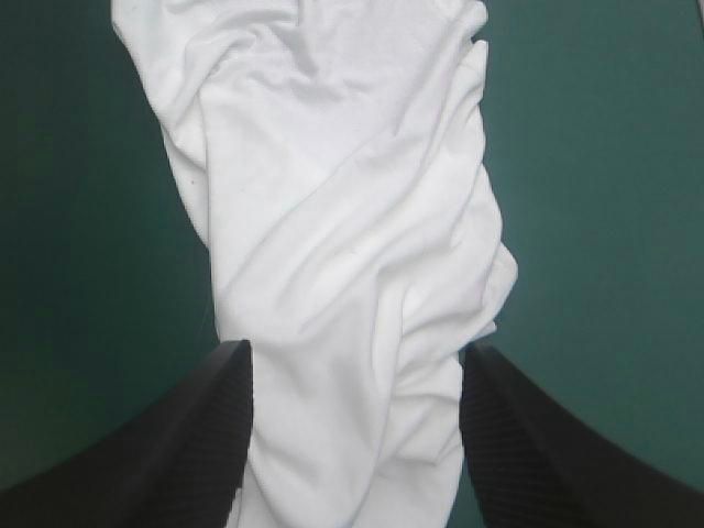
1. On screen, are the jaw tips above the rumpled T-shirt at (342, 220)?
no
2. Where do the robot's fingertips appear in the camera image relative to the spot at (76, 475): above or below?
above
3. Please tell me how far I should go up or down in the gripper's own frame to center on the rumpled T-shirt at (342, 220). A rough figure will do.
down 4 centimeters
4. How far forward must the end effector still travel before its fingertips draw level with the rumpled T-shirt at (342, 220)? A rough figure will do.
23 centimeters
